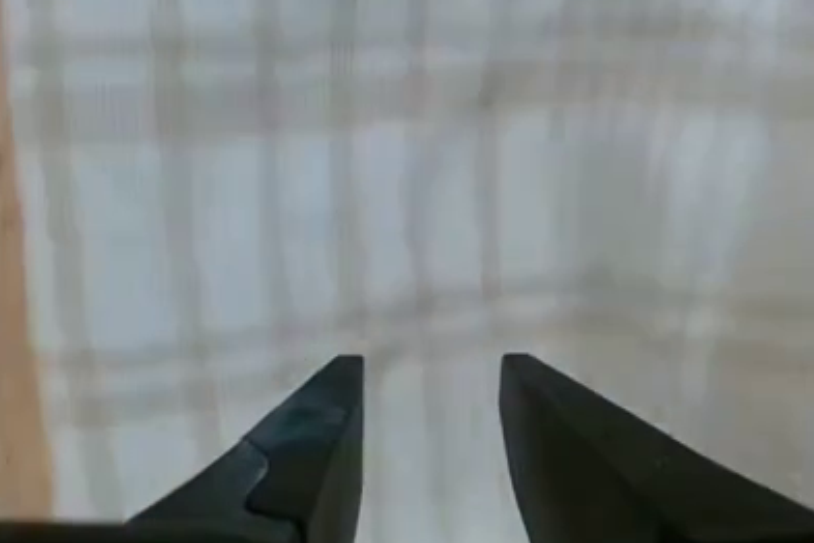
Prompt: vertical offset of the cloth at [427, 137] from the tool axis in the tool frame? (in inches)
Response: up by 1.0

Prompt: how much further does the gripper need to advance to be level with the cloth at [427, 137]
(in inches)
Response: 3.8

